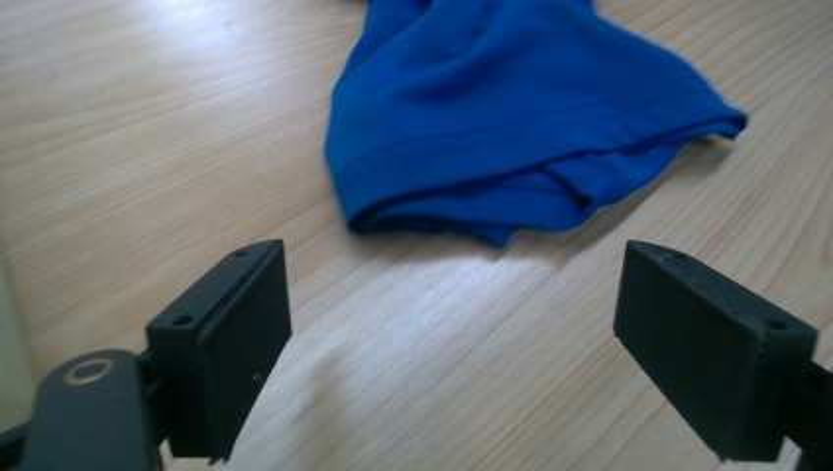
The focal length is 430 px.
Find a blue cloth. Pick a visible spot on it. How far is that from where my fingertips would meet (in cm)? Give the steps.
Where the fingertips would meet: pixel (455, 260), depth ~ 11.2 cm
Blue cloth: pixel (515, 112), depth ~ 15.1 cm
Forward = object depth - fingertip depth = 15.1 - 11.2 = 3.9 cm
Right of the fingertips ~ 2.5 cm
Down from the fingertips ~ -5.0 cm
Total distance = sqrt(forward**2 + right**2 + down**2) = sqrt(3.9**2 + 2.5**2 + (-5.0)**2) = 6.8 cm
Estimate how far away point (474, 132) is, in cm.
14.6
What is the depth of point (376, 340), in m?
0.13
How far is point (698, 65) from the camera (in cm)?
20.4
